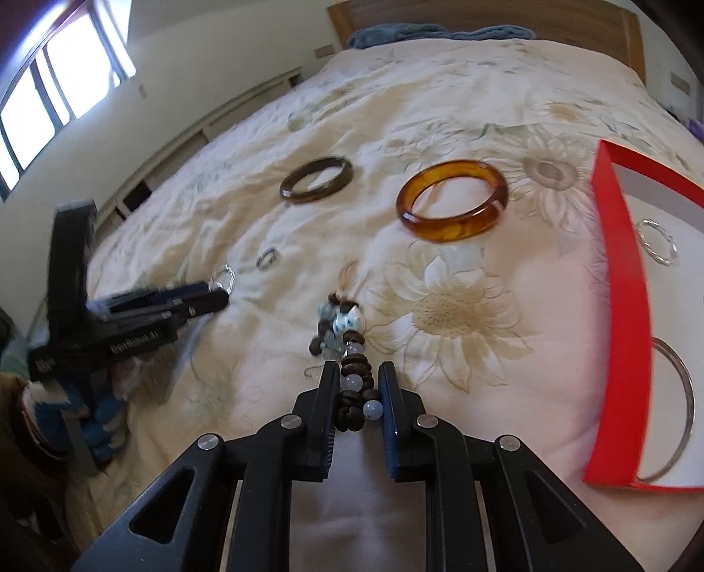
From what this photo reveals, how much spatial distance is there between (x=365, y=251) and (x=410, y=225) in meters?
0.033

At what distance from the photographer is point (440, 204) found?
16.9 cm

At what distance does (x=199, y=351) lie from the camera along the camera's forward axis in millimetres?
170

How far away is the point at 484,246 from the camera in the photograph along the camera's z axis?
0.140 m

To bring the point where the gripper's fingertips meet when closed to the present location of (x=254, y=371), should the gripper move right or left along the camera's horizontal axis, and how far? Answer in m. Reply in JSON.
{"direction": "left", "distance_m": 0.061}

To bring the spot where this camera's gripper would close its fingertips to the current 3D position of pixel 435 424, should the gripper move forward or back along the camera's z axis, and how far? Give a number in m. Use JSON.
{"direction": "back", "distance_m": 0.057}

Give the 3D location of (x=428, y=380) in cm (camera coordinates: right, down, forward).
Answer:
(3.1, 3.6, 11.4)

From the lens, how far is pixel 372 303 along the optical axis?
14.6cm

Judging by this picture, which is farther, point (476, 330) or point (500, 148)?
point (500, 148)

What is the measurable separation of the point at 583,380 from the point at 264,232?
0.252 metres

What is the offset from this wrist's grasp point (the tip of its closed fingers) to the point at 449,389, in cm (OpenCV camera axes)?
(3.8, 0.2, -2.0)

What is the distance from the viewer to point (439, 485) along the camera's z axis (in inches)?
1.94

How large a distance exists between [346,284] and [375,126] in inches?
9.53

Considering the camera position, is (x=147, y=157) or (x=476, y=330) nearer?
(x=476, y=330)

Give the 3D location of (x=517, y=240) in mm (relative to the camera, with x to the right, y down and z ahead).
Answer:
(93, -35, 138)

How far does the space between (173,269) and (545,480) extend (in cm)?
31.7

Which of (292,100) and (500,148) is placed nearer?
(500,148)

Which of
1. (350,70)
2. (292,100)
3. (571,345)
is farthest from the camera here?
(350,70)

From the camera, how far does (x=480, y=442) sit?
66 millimetres

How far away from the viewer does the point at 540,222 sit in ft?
0.458

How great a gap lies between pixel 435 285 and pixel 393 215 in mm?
72

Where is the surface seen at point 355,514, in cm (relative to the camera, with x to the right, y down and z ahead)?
(-0.1, 9.0, 8.9)

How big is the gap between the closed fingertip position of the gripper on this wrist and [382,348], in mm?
17

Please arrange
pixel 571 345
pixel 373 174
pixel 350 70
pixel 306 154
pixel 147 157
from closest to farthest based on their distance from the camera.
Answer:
pixel 571 345
pixel 373 174
pixel 306 154
pixel 350 70
pixel 147 157

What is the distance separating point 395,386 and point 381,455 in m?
0.034

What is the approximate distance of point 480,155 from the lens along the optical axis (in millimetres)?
186

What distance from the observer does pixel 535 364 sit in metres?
0.101
